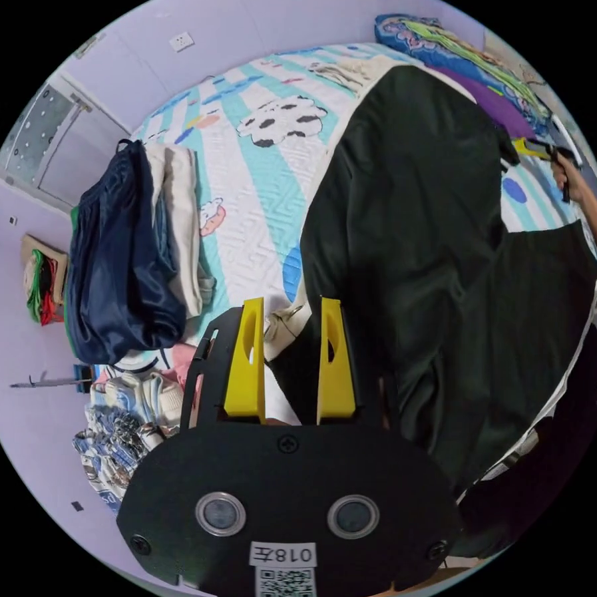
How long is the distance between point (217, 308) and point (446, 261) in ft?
1.052

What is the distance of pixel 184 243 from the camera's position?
0.253m

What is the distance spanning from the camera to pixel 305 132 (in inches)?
11.40

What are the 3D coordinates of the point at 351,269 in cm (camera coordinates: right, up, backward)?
(6.0, 3.2, -20.4)

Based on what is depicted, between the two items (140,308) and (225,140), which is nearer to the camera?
(140,308)

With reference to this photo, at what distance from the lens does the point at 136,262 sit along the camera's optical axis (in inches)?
7.59

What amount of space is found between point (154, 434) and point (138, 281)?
0.191 meters

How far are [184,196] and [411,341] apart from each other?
1.369 ft

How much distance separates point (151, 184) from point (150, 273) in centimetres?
19.5

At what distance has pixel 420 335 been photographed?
170 mm

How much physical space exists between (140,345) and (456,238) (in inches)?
17.63

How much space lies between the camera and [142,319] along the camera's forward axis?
182mm

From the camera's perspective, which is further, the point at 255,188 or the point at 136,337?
the point at 255,188

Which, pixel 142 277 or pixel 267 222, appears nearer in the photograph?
pixel 142 277

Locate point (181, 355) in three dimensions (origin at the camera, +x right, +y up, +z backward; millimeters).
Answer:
(-161, -78, -221)

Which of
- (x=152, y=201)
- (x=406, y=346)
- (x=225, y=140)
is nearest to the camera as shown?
(x=406, y=346)

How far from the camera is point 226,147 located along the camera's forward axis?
32.1 cm

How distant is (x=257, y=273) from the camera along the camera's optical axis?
0.259 m

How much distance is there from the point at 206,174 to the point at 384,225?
362 millimetres

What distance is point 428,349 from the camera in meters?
0.161

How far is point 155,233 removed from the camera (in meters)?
0.218

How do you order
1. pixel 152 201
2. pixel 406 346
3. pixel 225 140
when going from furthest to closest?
pixel 225 140
pixel 152 201
pixel 406 346

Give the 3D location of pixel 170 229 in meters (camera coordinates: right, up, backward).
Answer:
(-0.210, 0.113, -0.253)
